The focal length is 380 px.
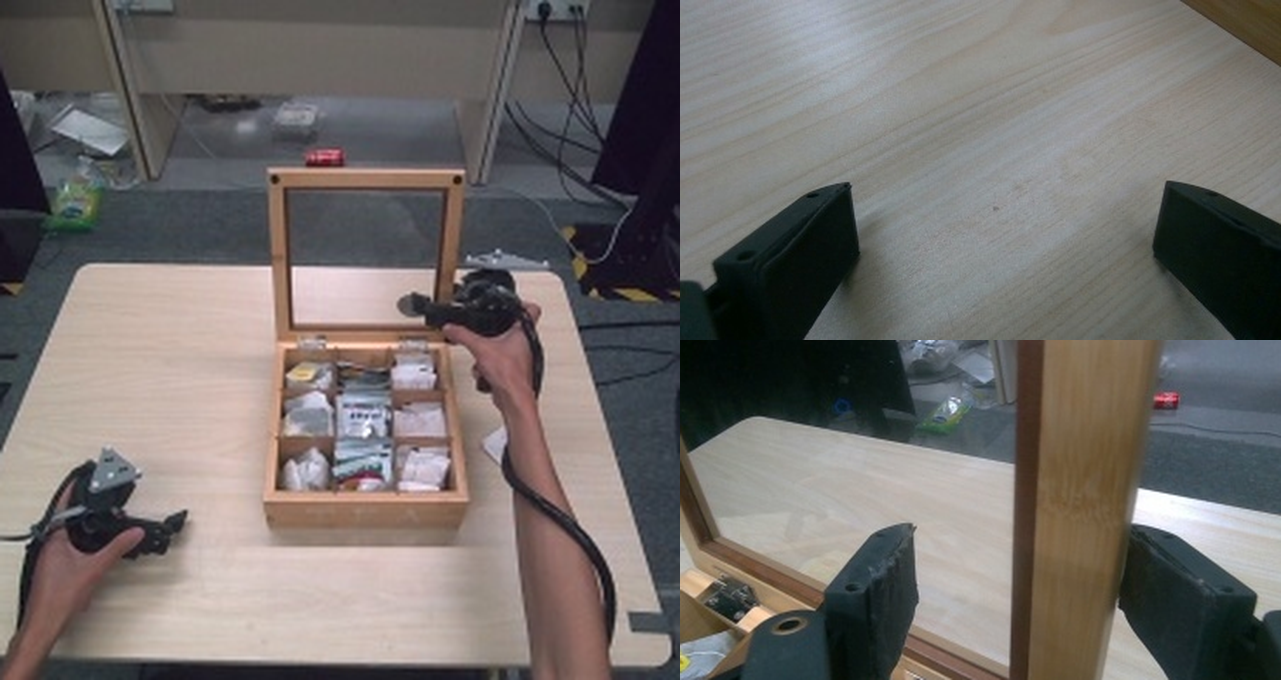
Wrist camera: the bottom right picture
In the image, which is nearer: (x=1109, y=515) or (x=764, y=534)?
(x=1109, y=515)

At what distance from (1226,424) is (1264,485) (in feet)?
1.06

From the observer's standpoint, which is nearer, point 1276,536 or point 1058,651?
point 1058,651

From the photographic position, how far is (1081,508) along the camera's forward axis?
2.48 inches

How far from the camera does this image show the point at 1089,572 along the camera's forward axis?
0.222ft

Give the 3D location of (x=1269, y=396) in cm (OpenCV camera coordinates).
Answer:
(106.9, -41.8, 139.2)

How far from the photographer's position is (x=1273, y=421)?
4.237 feet

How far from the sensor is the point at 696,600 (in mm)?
203

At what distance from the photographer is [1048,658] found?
97 mm

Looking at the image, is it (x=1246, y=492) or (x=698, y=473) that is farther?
(x=1246, y=492)

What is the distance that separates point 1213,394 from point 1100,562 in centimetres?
171.2

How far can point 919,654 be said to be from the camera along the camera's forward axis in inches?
5.15

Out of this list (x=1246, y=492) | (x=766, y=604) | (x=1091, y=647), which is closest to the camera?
(x=1091, y=647)

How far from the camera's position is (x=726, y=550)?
0.642ft

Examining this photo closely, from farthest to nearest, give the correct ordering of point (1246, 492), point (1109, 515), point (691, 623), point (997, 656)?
point (1246, 492) > point (691, 623) > point (997, 656) > point (1109, 515)

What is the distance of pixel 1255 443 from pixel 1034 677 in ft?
4.78

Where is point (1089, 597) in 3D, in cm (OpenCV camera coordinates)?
(2.0, 1.6, 7.0)

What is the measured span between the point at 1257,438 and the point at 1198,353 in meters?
0.67

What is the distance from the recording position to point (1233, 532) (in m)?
0.25

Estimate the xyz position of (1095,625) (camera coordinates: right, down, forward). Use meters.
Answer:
(0.024, 0.024, 0.079)

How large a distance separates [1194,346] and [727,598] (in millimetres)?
2092

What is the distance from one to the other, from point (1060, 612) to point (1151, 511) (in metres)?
0.22

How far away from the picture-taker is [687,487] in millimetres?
189
